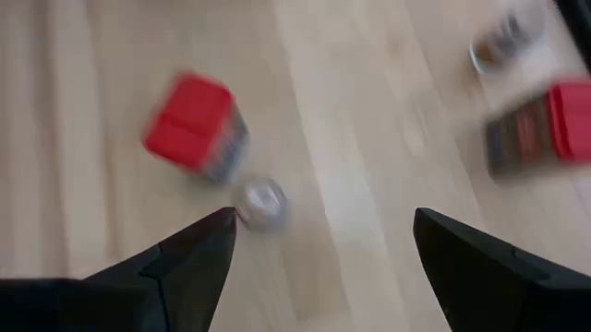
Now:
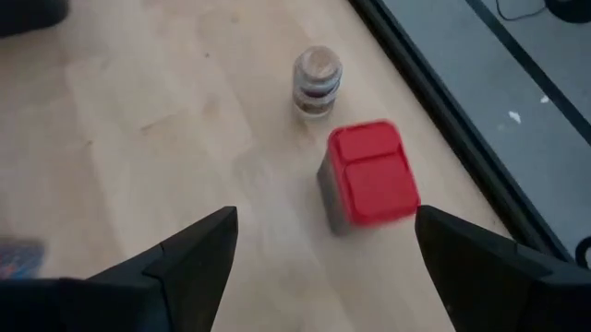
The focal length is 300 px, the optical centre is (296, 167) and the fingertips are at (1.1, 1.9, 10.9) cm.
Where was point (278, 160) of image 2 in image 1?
[450, 104]
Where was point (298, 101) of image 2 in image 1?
[484, 53]
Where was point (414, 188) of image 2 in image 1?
out of view
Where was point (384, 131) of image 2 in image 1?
out of view
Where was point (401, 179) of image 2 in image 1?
out of view
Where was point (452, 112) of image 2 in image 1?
out of view
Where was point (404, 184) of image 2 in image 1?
out of view
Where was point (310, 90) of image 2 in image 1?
[506, 43]
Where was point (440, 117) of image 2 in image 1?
out of view
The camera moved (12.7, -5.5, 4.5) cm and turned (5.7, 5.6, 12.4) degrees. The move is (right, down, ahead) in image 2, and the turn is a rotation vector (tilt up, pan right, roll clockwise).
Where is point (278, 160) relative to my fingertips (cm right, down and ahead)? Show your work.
Match in image 1: (450, 104)
Lens distortion: small
With the camera's turn undone = (450, 104) rotated by (-5.7, -5.6, -12.4) degrees = (399, 110)
Parallax in x = 399 - 278 = 121 px
Pixels from centre = 399 - 296 = 103 px
Depth = (focal length * move right - pixels from centre * move ahead) / parallax = (300 * 12.7 - 103 * 4.5) / 121 = (3810 - 463.5) / 121 = 3346.5 / 121 = 27.7 cm
Right of the camera = (x - centre x) * depth / focal length = (278 - 296) * 27.7 / 300 = -1.7 cm
Down from the camera = (y - centre y) * depth / focal length = (160 - 167) * 27.7 / 300 = -0.6 cm
Offset = (right, down, depth) - fingertips = (-1.7, -0.6, 27.7) - (1.1, 1.9, 10.9) = (-2.8, -2.5, 16.8) cm
Between the fingers? no
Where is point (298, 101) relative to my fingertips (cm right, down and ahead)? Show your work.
Match in image 1: (484, 53)
Lens distortion: small
With the camera's turn undone = (484, 53) rotated by (-5.7, -5.6, -12.4) degrees = (417, 59)
Parallax in x = 417 - 298 = 119 px
Pixels from centre = 417 - 296 = 121 px
Depth = (focal length * move right - pixels from centre * move ahead) / parallax = (300 * 12.7 - 121 * 4.5) / 119 = (3810 - 544.5) / 119 = 3265.5 / 119 = 27.4 cm
Right of the camera = (x - centre x) * depth / focal length = (298 - 296) * 27.4 / 300 = 0.2 cm
Down from the camera = (y - centre y) * depth / focal length = (101 - 167) * 27.4 / 300 = -6.0 cm
Offset = (right, down, depth) - fingertips = (0.2, -6.0, 27.4) - (1.1, 1.9, 10.9) = (-0.9, -7.9, 16.5) cm
Between the fingers? no
